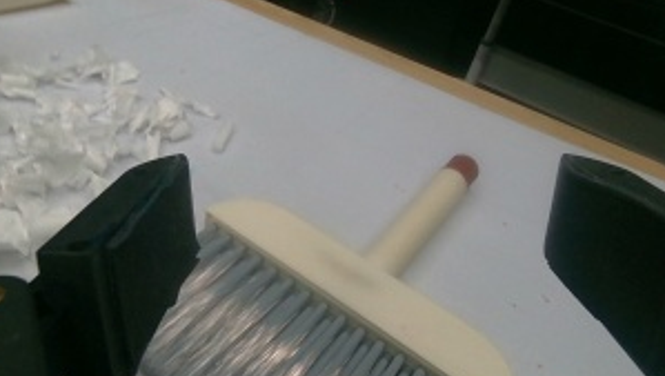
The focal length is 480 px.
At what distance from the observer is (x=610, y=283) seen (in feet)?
0.271

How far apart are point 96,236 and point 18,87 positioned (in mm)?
317

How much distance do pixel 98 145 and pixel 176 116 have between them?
5.9cm

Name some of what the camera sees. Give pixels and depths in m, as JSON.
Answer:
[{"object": "brush", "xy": [341, 321], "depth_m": 0.207}]

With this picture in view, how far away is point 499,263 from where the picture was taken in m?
0.291

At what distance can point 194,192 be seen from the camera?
0.278 meters

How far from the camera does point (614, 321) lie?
8.2cm

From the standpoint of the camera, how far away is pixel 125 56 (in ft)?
1.271

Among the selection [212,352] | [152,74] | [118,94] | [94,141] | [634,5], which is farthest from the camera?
[634,5]

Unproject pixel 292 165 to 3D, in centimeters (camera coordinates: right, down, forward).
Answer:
(-2.7, -1.5, 32.0)

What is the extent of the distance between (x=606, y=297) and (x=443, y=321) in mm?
138

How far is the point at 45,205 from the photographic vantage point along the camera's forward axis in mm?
244

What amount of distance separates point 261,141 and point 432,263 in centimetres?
14.2

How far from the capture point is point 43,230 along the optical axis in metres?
0.231

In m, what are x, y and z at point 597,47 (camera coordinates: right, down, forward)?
(0.834, -0.442, 1.498)

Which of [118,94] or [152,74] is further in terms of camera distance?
[152,74]

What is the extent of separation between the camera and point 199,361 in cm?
18.1

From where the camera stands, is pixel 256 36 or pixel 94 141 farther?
pixel 256 36
